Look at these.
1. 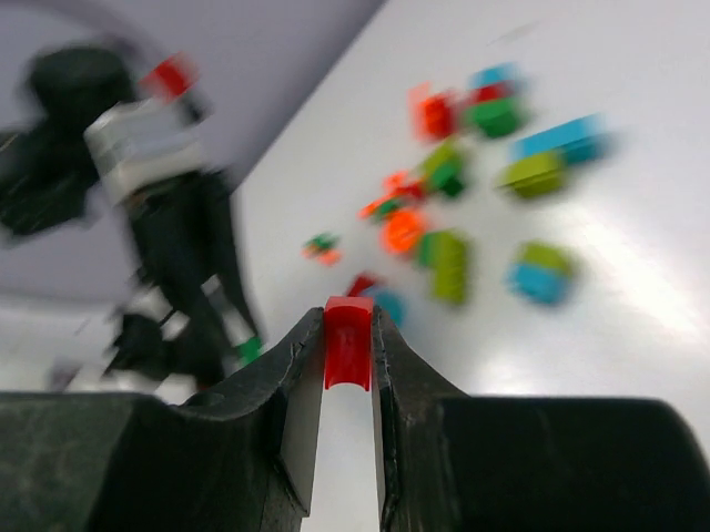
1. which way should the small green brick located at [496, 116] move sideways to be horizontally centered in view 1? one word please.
left
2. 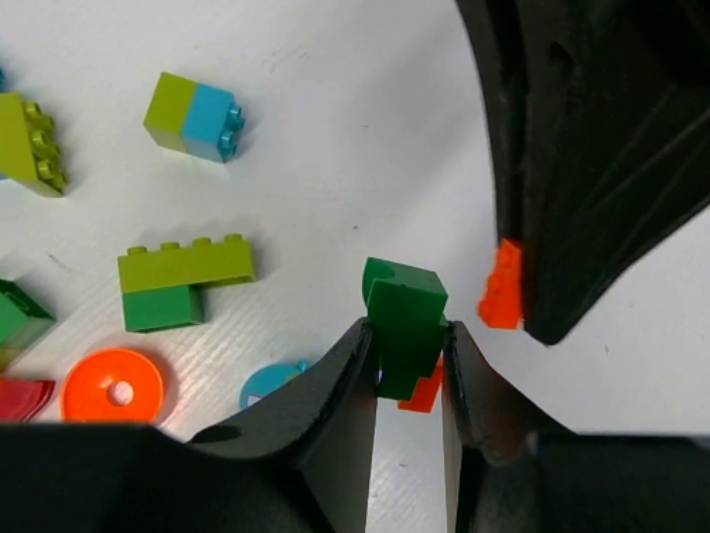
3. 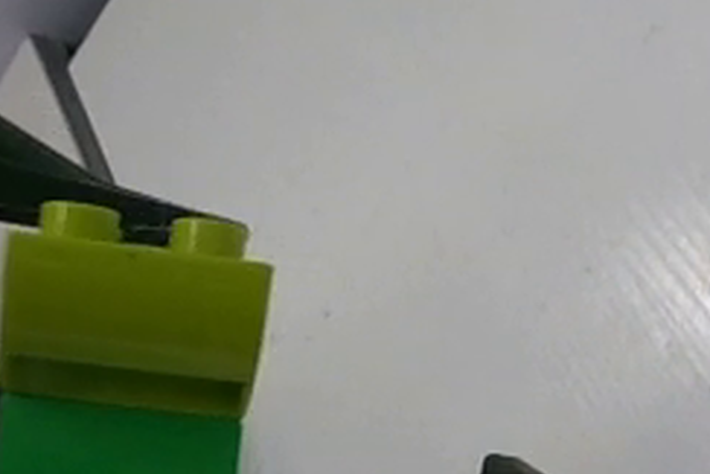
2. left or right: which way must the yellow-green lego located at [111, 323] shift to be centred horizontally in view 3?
right
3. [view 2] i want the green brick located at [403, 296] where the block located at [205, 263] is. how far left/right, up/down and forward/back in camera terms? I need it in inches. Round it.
left by 4 in, up by 0 in, forward by 6 in
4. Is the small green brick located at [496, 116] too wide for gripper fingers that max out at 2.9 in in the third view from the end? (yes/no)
no
